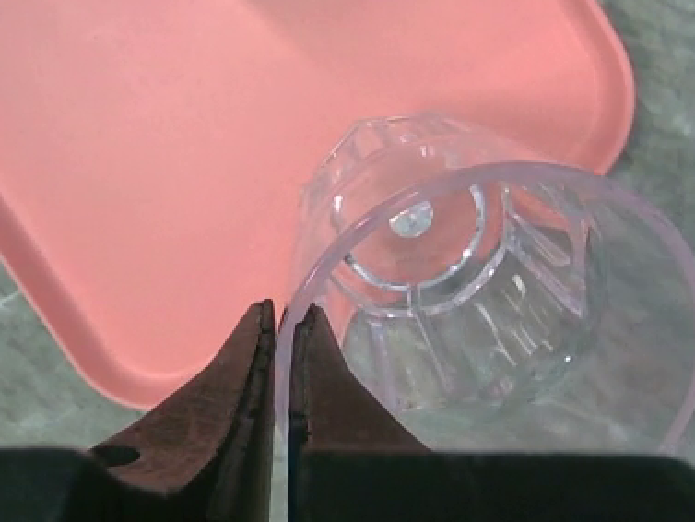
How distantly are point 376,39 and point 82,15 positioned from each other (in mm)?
104

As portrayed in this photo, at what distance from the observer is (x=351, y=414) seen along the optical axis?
8.9 centimetres

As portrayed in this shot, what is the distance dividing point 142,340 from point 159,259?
3.4 centimetres

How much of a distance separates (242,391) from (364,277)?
153 millimetres

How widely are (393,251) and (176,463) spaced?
0.181 metres

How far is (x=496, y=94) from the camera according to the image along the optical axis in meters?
0.229

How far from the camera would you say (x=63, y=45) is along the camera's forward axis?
0.815ft

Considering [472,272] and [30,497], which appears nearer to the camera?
[30,497]

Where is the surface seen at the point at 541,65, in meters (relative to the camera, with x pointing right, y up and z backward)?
(0.060, 0.060, -0.224)

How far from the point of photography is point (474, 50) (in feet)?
0.741

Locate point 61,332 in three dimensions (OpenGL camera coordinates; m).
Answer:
(-0.109, -0.027, -0.273)

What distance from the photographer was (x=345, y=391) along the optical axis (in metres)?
0.097

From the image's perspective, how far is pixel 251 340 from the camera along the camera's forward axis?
11.8 cm

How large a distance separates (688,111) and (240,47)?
143 millimetres

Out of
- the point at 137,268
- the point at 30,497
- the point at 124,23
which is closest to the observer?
the point at 30,497

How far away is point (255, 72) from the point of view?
0.240m

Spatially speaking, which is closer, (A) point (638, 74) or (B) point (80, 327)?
(A) point (638, 74)

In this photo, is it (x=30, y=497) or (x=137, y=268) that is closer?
(x=30, y=497)

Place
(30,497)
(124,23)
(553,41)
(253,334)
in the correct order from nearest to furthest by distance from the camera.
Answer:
(30,497), (253,334), (553,41), (124,23)

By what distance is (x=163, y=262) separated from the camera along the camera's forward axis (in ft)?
0.874

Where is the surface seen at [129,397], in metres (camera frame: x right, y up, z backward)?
(-0.084, -0.052, -0.277)

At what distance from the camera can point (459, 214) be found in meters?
0.240

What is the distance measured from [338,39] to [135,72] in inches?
2.87
